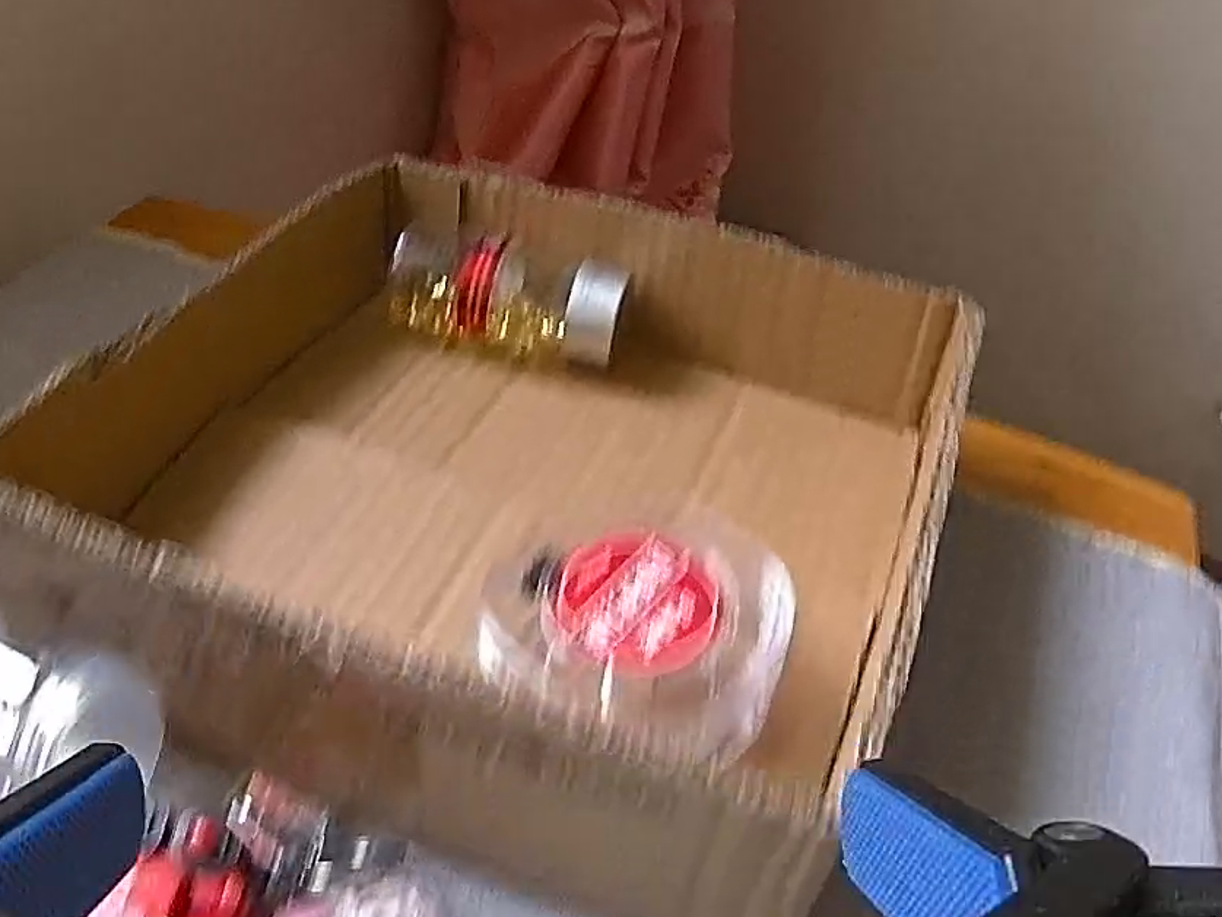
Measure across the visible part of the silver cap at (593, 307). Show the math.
Real size ≈ 4.0 cm
Endpoints: (581, 363), (603, 262)
Size in the image = √((603 - 581)² + (363 - 262)²) = 103 px
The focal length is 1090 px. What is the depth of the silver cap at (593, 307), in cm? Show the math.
Distance from the camera = focal length · real size / size in the image = 1090 · 4.0 / 103 = 42.3 cm
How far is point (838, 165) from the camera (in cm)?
105.7
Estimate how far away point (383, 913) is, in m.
0.24
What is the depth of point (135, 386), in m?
0.34
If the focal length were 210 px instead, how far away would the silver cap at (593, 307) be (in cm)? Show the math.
Distance from the camera = focal length · real size / size in the image = 210 · 4.0 / 103 = 8.2 cm
